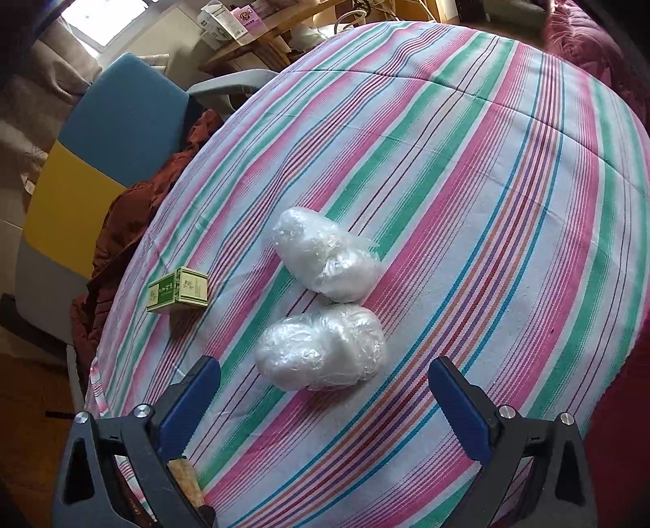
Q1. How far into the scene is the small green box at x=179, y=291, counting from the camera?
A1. around 18.6 cm

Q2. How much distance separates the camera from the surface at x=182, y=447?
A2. around 6.4 cm

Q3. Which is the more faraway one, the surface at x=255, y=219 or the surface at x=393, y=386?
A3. the surface at x=255, y=219

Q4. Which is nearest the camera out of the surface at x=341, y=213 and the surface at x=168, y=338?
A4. the surface at x=341, y=213

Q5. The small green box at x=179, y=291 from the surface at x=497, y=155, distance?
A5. around 27.4 cm

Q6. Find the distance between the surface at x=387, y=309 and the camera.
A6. around 14.3 cm

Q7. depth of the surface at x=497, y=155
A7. around 13.3 cm

